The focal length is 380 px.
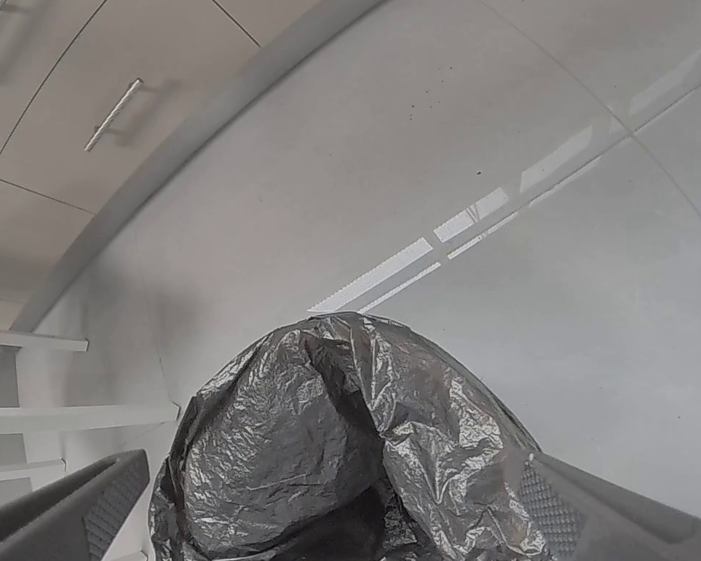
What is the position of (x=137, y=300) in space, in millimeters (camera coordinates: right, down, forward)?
(-437, 44, 706)

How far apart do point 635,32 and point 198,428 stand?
2.229ft

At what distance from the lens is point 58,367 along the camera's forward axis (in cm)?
82.5

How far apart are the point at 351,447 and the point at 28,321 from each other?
1.146 metres

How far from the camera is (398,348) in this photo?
0.202m

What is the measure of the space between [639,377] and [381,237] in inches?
13.63

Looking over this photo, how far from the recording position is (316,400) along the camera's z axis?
0.221m

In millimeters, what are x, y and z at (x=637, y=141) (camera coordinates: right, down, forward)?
(345, -162, 375)

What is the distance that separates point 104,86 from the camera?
44.7 cm

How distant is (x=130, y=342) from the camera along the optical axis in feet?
2.274

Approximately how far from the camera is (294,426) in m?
0.221

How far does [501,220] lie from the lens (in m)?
0.434

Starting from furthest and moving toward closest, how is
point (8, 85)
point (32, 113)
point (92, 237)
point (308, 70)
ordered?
point (92, 237) > point (308, 70) > point (32, 113) > point (8, 85)

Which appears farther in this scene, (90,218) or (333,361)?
(90,218)

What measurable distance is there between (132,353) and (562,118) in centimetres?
83.2

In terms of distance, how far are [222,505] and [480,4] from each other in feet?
2.315

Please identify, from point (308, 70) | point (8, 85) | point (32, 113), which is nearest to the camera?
point (8, 85)

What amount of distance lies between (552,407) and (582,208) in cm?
22.4

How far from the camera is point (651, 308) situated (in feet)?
1.136

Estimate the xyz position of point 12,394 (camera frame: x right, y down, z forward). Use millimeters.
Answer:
(-1078, 379, 914)

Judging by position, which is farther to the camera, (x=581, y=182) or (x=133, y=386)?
(x=133, y=386)

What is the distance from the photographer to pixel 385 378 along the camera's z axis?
0.195 metres

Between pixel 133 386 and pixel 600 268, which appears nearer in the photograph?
pixel 600 268
